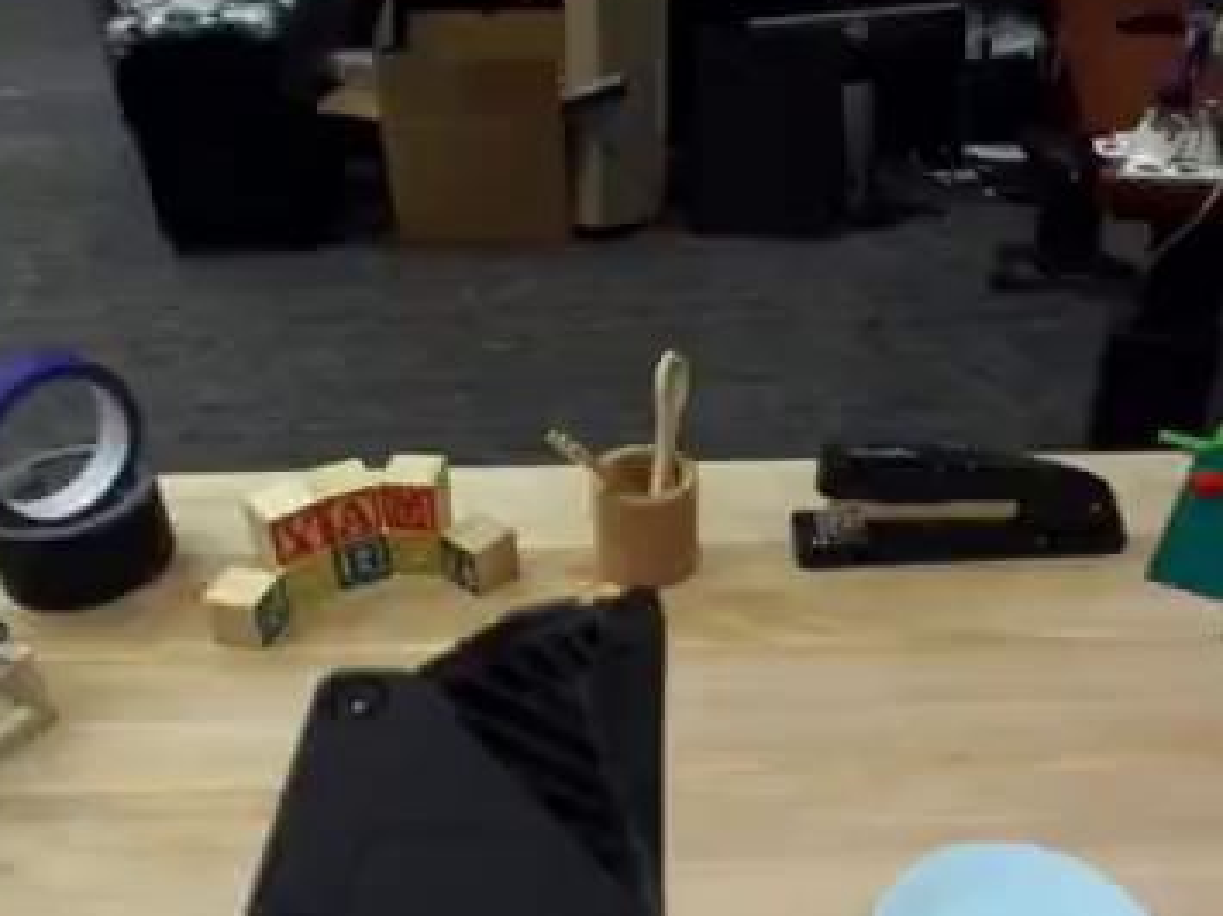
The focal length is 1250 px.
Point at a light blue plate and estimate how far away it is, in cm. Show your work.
Pixel: (993, 903)
Endpoints: (876, 905), (1138, 905)
Size in the image = 1138 - 876 = 262 px
Physical size ≈ 10.4 cm
Depth = focal length × physical size / size in the image = 1250 × 10.4 / 262 = 49.6 cm
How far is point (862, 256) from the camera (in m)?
3.241
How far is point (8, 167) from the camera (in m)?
3.975
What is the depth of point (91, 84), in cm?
470.6
